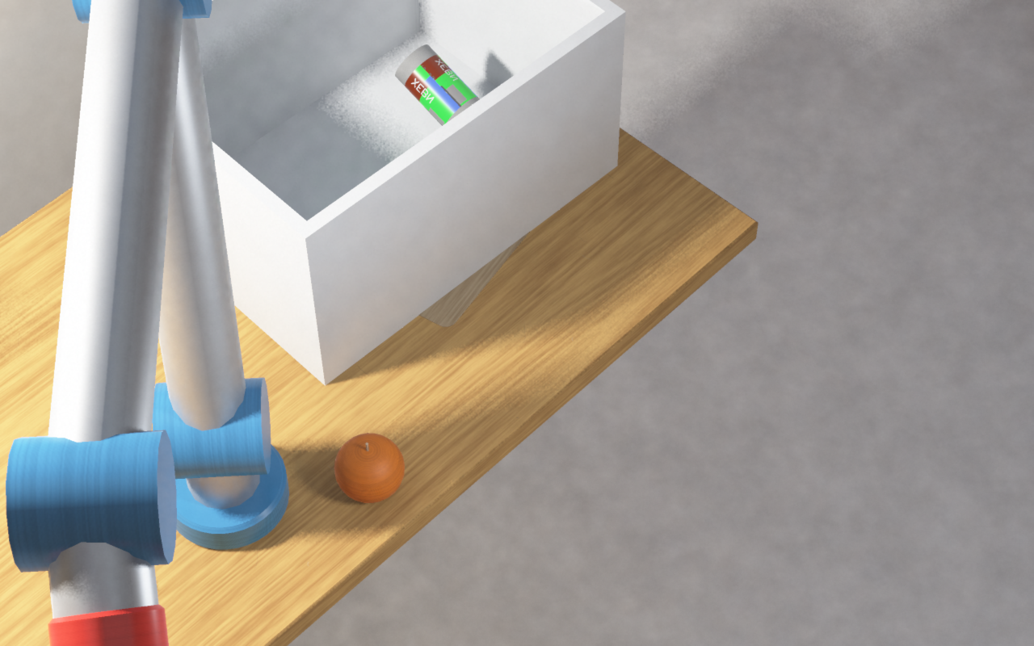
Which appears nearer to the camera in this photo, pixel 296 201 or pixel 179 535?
pixel 179 535

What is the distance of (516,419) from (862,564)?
2.758ft

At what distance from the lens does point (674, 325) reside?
9.264 ft

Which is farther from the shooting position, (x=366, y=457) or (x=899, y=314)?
(x=899, y=314)

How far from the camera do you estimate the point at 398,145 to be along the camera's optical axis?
6.942ft

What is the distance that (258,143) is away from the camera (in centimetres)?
211.9

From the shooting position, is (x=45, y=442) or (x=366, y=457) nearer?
(x=45, y=442)

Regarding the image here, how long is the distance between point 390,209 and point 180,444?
0.289 m

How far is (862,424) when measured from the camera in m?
2.723

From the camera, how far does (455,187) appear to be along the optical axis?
6.206ft

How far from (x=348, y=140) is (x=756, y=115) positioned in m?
1.093

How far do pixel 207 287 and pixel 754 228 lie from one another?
2.144ft

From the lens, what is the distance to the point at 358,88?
2.166 meters

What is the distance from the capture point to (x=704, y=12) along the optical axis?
3198 millimetres

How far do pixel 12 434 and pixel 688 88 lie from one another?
1.479 metres

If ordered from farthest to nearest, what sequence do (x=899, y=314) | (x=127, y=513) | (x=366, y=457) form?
(x=899, y=314)
(x=366, y=457)
(x=127, y=513)

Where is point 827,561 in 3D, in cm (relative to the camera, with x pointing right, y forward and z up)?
(39.7, 259.4, -30.5)

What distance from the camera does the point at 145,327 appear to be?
4.324 feet

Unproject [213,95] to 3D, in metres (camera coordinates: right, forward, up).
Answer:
(-0.303, 2.025, 0.227)

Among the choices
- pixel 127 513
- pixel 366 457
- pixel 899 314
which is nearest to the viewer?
pixel 127 513

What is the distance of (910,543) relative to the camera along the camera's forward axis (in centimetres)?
261.1

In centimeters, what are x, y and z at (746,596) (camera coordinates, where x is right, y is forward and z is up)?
(29.0, 256.4, -34.6)

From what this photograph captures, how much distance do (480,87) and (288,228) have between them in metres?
0.457
